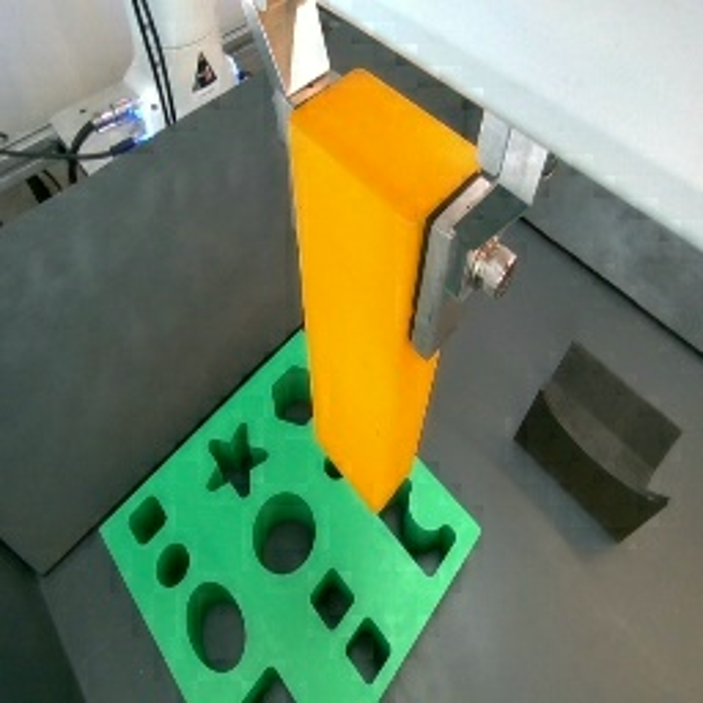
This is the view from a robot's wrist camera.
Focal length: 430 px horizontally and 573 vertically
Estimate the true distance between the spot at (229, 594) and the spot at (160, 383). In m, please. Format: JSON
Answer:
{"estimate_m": 0.18}
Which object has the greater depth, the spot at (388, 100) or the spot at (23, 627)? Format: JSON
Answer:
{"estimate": "spot at (23, 627)"}
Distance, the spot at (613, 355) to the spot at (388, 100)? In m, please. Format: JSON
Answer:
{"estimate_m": 0.50}
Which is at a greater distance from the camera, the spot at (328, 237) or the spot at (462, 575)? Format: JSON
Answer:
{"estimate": "spot at (462, 575)"}
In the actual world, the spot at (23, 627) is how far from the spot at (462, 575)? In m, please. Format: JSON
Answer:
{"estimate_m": 0.38}
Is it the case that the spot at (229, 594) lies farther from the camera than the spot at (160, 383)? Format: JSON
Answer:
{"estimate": false}
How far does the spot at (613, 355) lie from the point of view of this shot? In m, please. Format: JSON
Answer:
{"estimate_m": 0.52}
